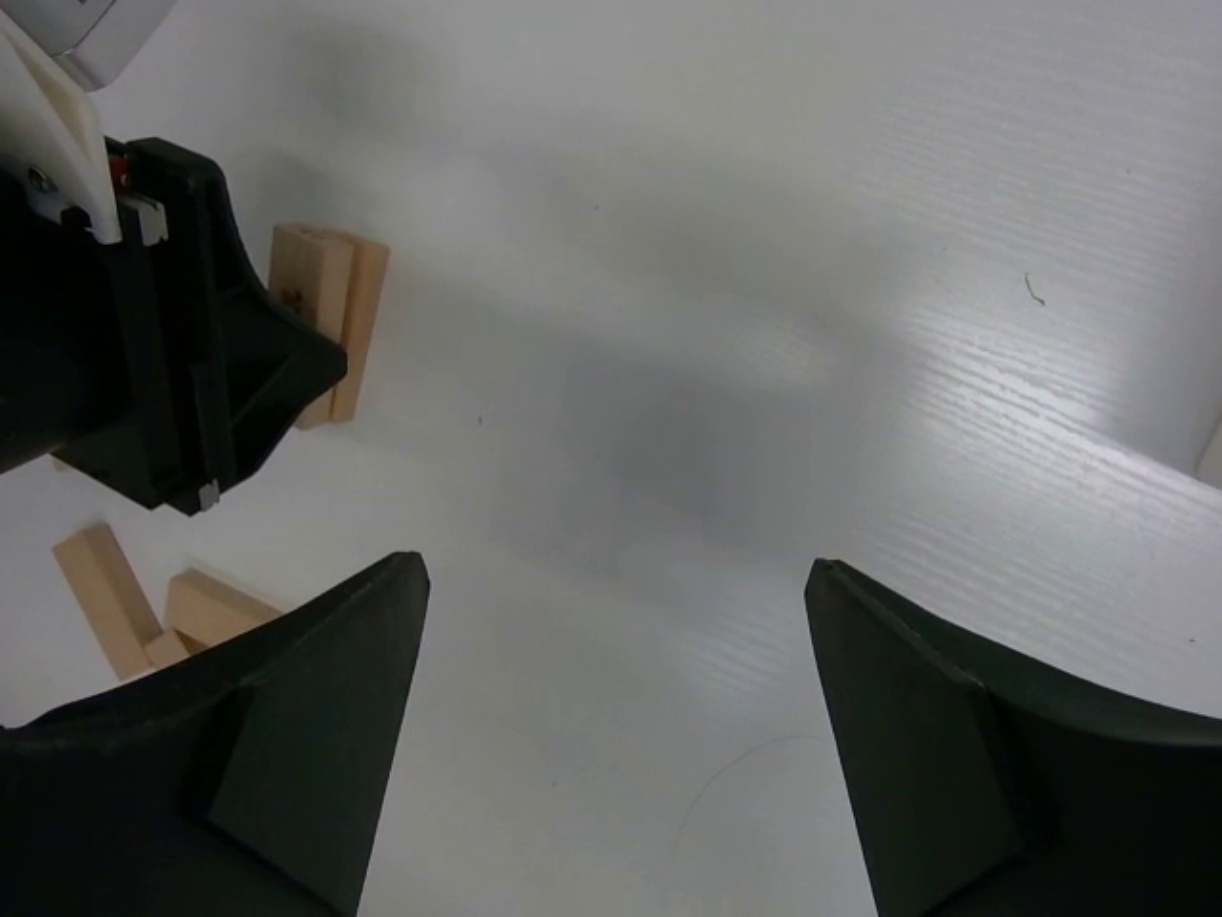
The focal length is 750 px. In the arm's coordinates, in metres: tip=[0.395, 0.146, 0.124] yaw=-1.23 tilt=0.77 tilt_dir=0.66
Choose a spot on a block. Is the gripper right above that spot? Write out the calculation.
Block: at (90, 558)
Where the gripper would land: (722, 477)
Gap right in the image ≈ -0.305 m
Gap up in the image ≈ -0.050 m
Image right, in the arm's axes = (cos(yaw), sin(yaw)) = (cos(-1.23), sin(-1.23)) = (0.334, -0.942)
Image up, in the arm's axes = (-sin(yaw), cos(yaw)) = (0.942, 0.334)
Move = gap right × image right + gap up × image up = -0.305 × (0.334, -0.942) + (-0.050) × (0.942, 0.334) = (-0.149, 0.271) m
Target = tip + move = (0.395, 0.146) + (-0.149, 0.271) = (0.246, 0.417) m
Distance to move = √((-0.149)² + 0.271²) = 0.309 m
Lined up (within 0.02 m)? 0.309 ≥ 0.02, so no
